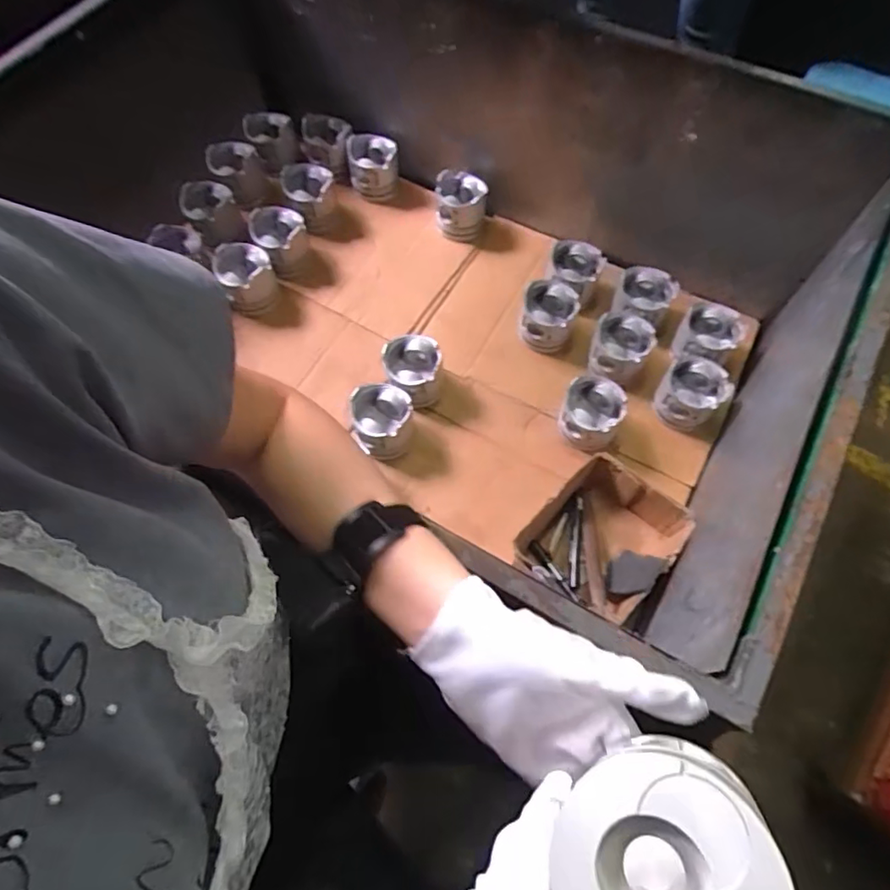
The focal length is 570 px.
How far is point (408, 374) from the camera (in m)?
0.887
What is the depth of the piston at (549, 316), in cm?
100.0
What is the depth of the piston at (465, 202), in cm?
107.4
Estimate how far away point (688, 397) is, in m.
0.888
